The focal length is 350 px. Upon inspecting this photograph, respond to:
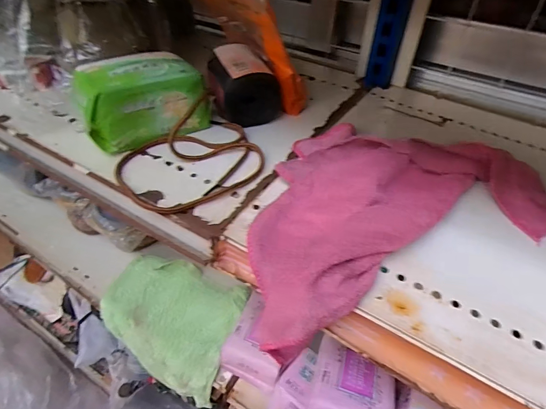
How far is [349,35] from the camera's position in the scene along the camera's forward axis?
0.568m

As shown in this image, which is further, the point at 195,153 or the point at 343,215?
the point at 195,153

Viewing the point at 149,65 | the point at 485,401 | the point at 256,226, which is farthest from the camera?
the point at 149,65

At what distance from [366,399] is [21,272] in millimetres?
897

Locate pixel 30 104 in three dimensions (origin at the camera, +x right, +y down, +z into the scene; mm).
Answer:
(-268, -110, 393)

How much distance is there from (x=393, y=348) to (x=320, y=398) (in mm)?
134

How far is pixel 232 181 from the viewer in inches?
12.56

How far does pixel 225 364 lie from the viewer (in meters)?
0.452

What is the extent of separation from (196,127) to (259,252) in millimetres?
182

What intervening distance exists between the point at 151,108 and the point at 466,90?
41.1 cm

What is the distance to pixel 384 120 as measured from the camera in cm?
41.9

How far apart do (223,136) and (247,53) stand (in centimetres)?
12.3

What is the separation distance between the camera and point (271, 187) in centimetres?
31.7

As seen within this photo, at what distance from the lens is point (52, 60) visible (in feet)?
1.557

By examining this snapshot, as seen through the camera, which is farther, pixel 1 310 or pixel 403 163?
pixel 1 310

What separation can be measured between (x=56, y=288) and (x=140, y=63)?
735 millimetres

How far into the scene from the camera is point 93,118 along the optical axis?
1.050 feet

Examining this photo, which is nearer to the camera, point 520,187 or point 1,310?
point 520,187

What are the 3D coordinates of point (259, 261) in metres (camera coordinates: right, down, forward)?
(-0.010, 0.041, 0.254)

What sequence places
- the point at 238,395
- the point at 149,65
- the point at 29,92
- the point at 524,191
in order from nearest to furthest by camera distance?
the point at 524,191 < the point at 149,65 < the point at 29,92 < the point at 238,395

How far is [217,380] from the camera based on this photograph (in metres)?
0.478

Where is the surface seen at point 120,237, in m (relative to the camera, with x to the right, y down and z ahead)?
(-0.240, 0.052, 0.559)

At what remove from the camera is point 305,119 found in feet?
1.344
